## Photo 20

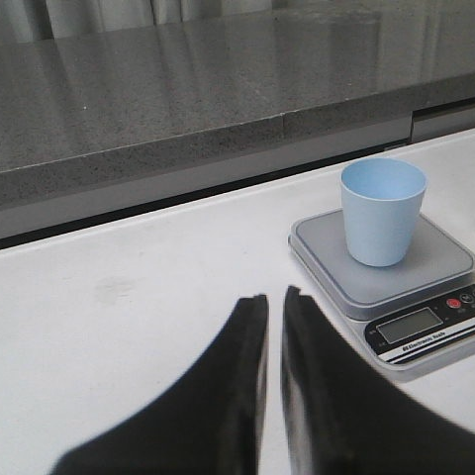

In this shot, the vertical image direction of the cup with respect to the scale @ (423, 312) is up.
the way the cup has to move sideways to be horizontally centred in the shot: left.
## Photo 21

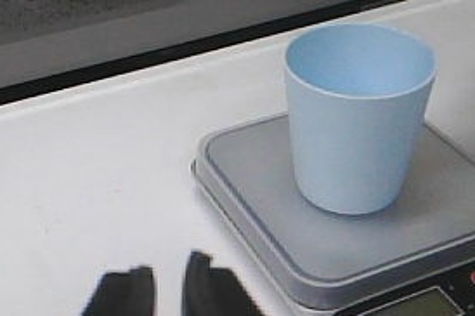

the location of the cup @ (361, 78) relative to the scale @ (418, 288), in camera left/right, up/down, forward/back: 2.2 cm to the left, 10.7 cm up and 3.0 cm forward
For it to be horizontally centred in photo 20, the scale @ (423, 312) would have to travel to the left.
